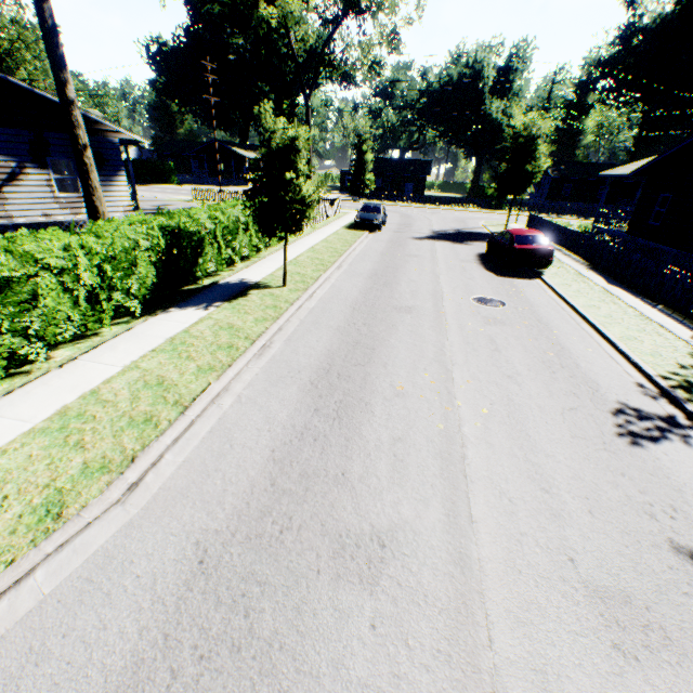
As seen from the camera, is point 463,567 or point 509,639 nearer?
point 509,639

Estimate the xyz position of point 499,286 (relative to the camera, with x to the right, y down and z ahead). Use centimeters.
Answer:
(611, -240, 1381)

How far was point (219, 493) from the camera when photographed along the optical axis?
14.8 ft

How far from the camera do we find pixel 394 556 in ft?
12.8

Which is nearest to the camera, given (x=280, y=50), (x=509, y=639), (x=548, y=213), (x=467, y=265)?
(x=509, y=639)

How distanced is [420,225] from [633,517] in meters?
26.7

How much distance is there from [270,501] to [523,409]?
15.9 feet

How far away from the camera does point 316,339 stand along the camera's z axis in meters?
8.69

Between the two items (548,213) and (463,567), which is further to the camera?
(548,213)

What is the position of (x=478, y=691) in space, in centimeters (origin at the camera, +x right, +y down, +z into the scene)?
(111, 290, 291)

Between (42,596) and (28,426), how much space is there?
2.96 metres

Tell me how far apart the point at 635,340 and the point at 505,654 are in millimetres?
9500

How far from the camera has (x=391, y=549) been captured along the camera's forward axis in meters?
3.96

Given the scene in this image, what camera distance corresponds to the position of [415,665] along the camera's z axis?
9.98ft

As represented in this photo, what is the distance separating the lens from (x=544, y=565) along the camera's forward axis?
3.90 m

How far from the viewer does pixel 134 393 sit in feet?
20.1

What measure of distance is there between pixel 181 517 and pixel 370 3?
37813 millimetres

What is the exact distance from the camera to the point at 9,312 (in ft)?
20.8

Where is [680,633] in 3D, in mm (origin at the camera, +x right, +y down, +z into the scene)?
(3256, 2802, 3377)

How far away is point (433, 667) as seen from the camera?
3.04 meters

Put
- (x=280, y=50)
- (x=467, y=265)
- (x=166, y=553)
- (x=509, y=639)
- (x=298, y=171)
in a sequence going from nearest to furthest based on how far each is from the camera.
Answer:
(x=509, y=639) < (x=166, y=553) < (x=298, y=171) < (x=467, y=265) < (x=280, y=50)

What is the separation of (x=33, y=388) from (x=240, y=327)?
410cm

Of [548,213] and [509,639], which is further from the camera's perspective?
[548,213]
